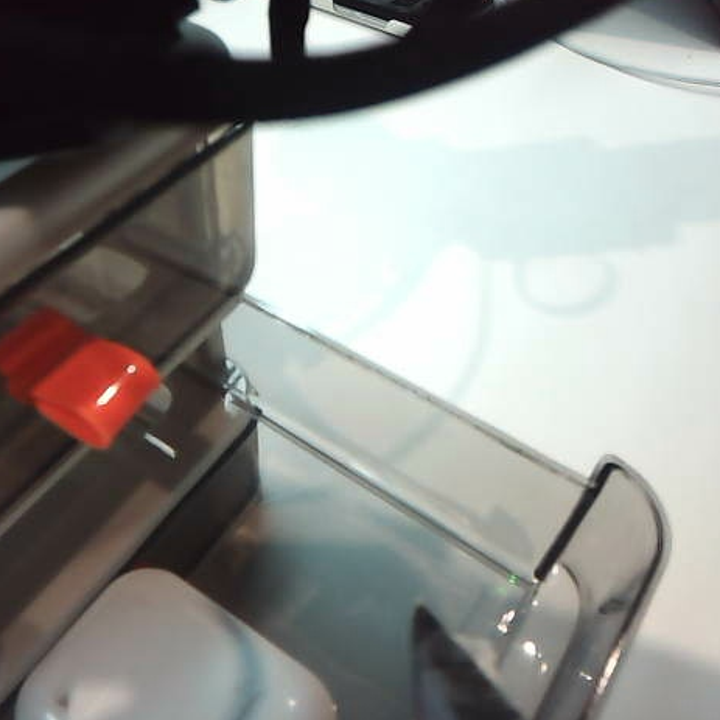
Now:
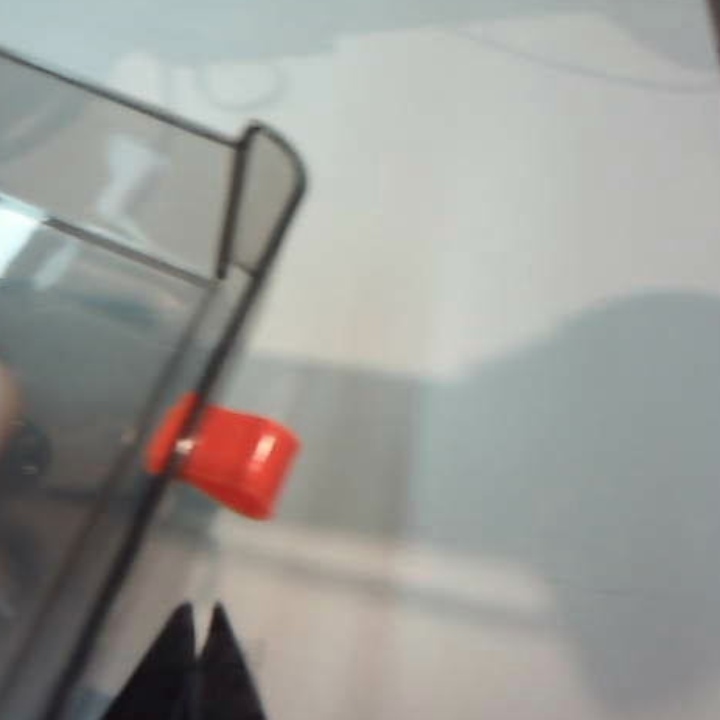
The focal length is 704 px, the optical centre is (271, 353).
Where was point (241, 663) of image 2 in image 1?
on the gripper
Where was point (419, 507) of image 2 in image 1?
out of view
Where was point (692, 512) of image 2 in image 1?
out of view
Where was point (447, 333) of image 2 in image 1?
out of view
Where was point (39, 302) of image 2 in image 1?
[345, 520]
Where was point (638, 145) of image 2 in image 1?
out of view
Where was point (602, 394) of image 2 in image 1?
out of view
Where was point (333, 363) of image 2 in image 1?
[657, 645]
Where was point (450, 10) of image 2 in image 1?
out of view
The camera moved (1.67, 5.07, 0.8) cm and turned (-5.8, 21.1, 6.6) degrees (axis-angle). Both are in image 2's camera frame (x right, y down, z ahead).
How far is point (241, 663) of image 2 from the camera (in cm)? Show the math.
Match in image 1: it moves with the camera, so can't triangulate
Depth by eye ≈ 8.4 cm
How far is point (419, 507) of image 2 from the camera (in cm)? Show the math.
Match in image 1: out of view, so can't triangulate
Depth by eye ≈ 21.0 cm
